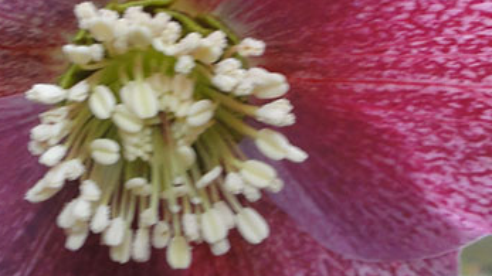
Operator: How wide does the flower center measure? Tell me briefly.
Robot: About 2.3 centimetres, judging by the image.
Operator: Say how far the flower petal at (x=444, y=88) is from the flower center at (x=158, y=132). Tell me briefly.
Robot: Around 2.5 centimetres.
